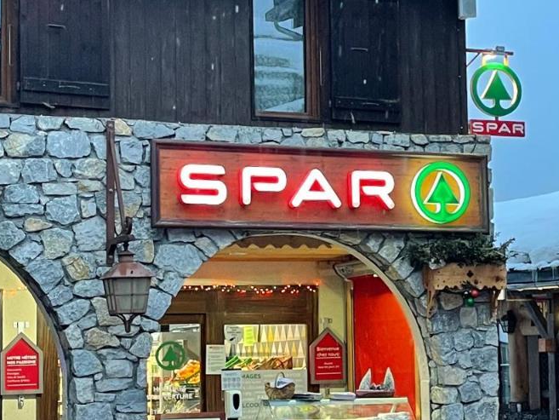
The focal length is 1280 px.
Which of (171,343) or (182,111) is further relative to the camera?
(171,343)

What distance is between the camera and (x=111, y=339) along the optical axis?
1139cm

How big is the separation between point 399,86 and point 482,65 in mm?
986

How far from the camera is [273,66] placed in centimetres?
1243

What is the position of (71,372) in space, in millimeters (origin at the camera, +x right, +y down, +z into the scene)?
(-1817, 1421, 11314)

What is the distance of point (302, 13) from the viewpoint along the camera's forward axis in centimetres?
1261

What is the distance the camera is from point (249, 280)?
590 inches

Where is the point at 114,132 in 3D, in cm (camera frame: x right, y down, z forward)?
(-146, -69, 1146)

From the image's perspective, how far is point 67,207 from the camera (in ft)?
37.2

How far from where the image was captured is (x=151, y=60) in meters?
11.8

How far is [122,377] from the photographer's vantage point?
1139 centimetres

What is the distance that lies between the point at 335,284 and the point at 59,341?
4.52m

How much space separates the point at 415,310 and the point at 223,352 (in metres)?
3.15

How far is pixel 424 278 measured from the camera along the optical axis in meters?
12.3

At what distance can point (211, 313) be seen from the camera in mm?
14894

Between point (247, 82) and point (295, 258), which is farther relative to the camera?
point (295, 258)

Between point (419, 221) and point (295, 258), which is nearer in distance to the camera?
point (419, 221)

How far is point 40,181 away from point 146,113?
1.19 metres

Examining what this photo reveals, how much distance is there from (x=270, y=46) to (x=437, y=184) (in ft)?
6.94

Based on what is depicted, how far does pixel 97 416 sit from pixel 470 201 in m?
4.21

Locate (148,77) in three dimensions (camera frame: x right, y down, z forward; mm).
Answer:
(-1195, -1206, 11814)
